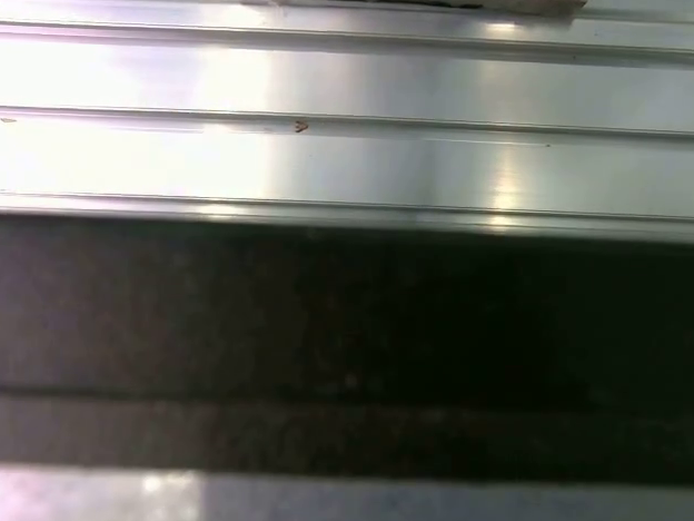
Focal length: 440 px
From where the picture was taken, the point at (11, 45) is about 19.7 cm away.
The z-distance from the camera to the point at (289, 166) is 20.1 cm.
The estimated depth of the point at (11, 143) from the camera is 19.5 cm.
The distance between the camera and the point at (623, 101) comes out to 20.3 cm.
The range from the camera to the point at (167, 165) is 19.8 cm.
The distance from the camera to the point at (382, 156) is 20.2 cm.
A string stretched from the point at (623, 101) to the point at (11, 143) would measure 27.9 cm.
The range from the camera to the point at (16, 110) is 19.6 cm.
